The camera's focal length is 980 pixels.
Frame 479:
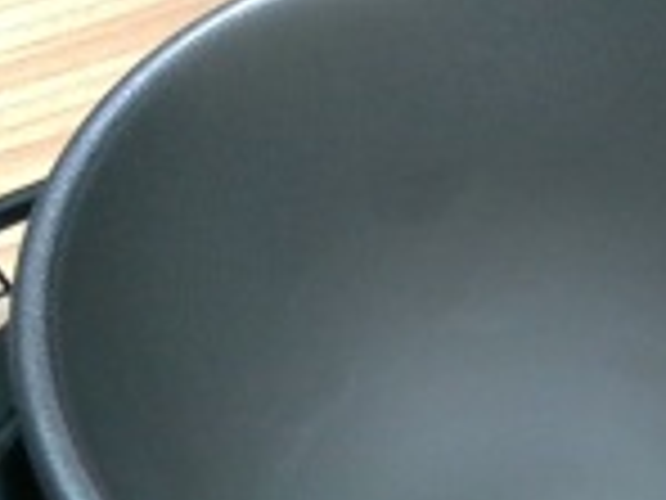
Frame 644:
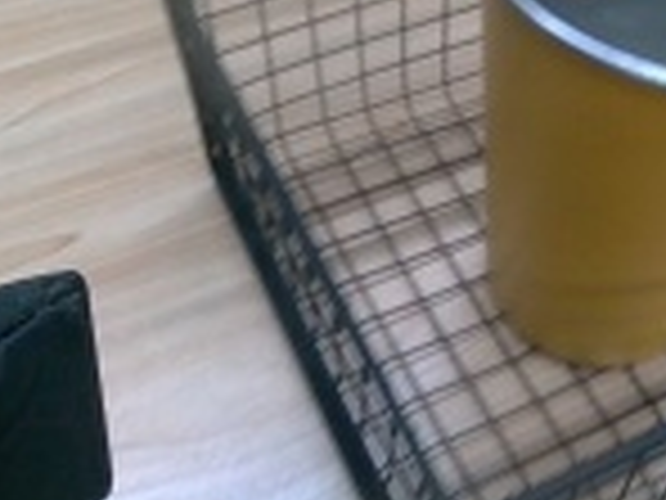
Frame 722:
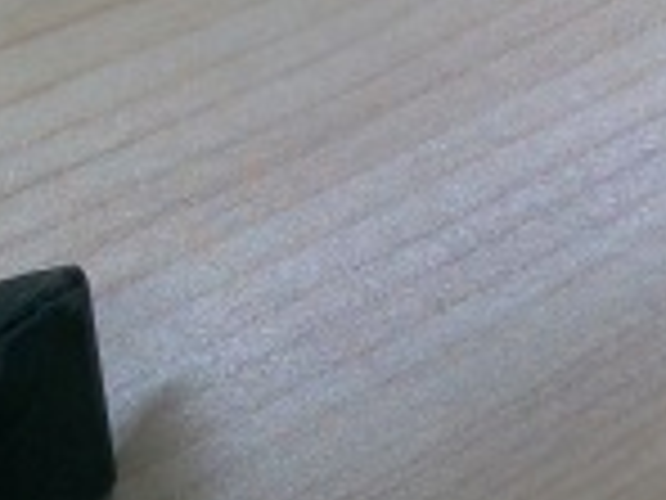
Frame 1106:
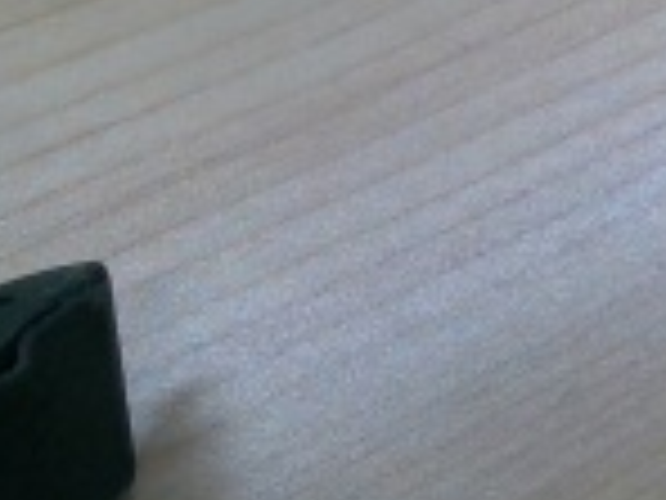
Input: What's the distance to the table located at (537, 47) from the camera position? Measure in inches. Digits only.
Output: 4.6
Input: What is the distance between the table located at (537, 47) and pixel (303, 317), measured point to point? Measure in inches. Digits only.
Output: 1.7
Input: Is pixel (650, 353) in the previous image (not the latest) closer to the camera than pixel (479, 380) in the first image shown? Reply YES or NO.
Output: YES.
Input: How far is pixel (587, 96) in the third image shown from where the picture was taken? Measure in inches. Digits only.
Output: 4.4
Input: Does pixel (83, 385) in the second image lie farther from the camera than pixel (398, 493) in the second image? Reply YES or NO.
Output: NO.
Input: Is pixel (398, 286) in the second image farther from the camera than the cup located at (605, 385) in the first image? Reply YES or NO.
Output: YES.
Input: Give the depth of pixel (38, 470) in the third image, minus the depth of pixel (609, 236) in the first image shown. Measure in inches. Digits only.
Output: -1.2
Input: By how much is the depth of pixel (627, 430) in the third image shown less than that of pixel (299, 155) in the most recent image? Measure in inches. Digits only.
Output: 0.8
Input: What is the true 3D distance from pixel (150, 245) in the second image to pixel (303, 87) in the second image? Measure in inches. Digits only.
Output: 2.7
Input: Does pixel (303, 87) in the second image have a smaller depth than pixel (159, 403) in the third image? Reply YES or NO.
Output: NO.
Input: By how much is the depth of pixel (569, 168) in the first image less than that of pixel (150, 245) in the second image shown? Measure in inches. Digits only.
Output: 6.7
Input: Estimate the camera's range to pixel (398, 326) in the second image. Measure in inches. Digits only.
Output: 9.9
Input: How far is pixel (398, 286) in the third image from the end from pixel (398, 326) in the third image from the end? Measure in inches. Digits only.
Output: 0.5
